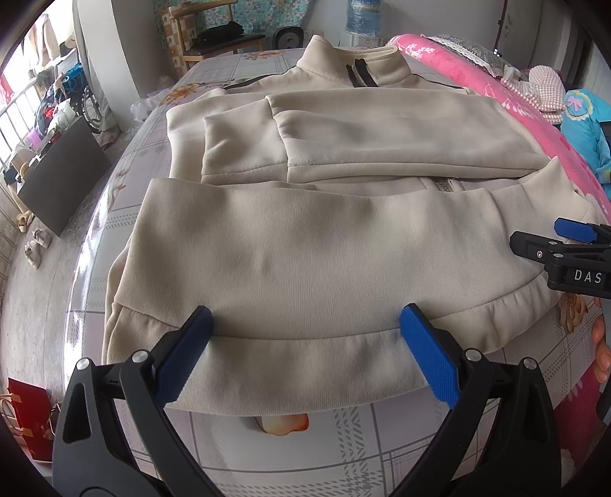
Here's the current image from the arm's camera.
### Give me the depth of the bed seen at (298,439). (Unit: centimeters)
8.7

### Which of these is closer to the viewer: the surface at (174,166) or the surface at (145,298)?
surface at (145,298)

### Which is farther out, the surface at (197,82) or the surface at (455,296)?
surface at (197,82)

